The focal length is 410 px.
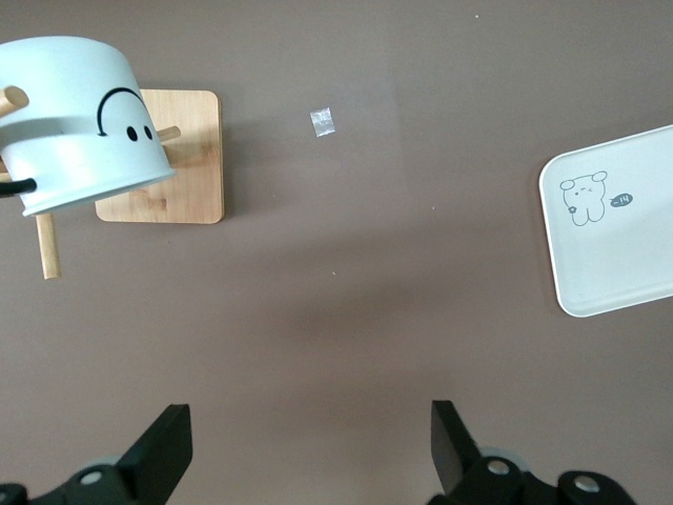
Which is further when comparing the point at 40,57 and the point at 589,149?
the point at 589,149

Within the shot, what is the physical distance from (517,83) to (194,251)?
456 mm

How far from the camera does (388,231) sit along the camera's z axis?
0.525 meters

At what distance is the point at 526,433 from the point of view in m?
0.583

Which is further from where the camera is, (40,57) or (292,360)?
(292,360)

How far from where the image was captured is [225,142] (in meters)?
0.504

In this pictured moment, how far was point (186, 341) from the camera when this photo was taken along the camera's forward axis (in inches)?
21.92

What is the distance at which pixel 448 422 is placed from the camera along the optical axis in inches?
5.14

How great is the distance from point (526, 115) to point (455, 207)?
13.9cm

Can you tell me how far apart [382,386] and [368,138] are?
0.335 m

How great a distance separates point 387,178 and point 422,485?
0.451 metres

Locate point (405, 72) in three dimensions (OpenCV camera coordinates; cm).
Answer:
(7.9, -22.2, 48.6)

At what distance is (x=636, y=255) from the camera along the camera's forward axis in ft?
1.732

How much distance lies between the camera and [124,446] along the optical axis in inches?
23.15

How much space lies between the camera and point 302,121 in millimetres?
498

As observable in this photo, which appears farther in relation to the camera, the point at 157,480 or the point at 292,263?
the point at 292,263

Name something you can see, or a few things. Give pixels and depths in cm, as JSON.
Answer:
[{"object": "cup", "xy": [79, 120], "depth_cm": 22.6}]

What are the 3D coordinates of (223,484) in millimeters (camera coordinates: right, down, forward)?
(-173, 339, 602)
